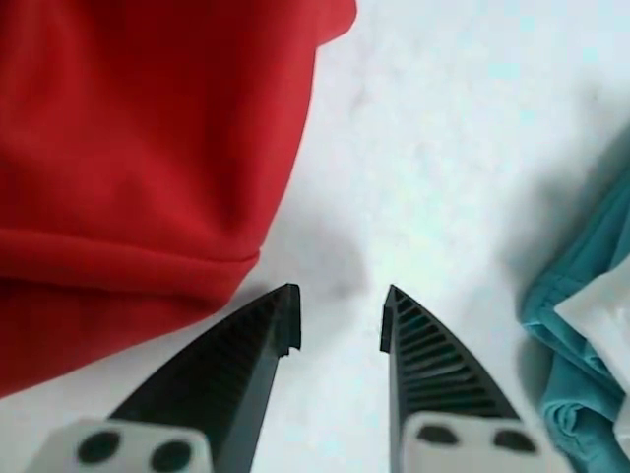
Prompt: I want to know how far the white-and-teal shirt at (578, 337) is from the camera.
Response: 13.2 centimeters.

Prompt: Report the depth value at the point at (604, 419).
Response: About 13.4 centimeters.

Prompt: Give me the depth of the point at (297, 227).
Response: 12.3 centimeters.

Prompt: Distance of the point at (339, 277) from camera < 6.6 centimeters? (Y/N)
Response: N

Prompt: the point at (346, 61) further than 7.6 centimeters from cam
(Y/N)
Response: Y

